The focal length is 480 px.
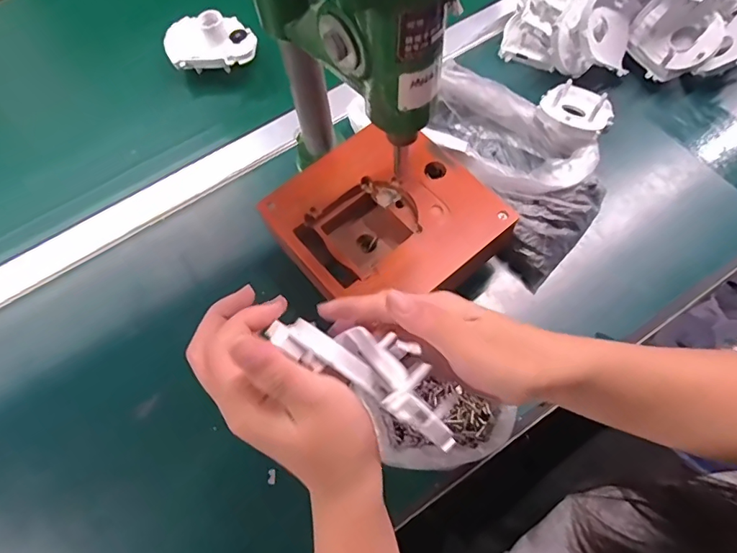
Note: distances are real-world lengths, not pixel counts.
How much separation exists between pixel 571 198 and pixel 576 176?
0.063 ft

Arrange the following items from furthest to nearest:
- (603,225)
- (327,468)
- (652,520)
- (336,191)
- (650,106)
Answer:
(650,106) > (603,225) > (336,191) > (652,520) > (327,468)

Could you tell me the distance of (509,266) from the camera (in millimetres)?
440

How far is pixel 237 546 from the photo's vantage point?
36.6 cm

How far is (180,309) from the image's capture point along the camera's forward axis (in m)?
0.437

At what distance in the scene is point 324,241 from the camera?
38.9cm

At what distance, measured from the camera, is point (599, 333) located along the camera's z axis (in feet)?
1.321

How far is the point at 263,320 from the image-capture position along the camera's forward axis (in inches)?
9.85

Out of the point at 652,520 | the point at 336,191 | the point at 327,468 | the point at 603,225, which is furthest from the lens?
the point at 603,225

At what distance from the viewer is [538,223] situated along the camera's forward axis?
0.418 m

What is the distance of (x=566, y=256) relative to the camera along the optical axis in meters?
0.435

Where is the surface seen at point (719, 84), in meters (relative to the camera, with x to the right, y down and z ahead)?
(0.368, -0.201, 0.505)

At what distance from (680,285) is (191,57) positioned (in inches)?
20.94

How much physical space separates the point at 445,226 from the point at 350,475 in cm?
20.3

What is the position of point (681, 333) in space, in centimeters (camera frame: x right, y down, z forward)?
(41.1, 7.4, 63.3)

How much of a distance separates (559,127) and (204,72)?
0.389 m

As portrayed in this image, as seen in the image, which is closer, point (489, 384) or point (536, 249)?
point (489, 384)

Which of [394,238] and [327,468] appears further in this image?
[394,238]

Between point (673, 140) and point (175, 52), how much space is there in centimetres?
52.3

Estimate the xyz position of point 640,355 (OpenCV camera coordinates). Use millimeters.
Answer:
(166, 48, 293)

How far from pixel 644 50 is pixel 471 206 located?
0.965 ft

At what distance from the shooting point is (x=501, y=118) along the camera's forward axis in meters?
0.482

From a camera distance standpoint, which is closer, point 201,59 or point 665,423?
point 665,423
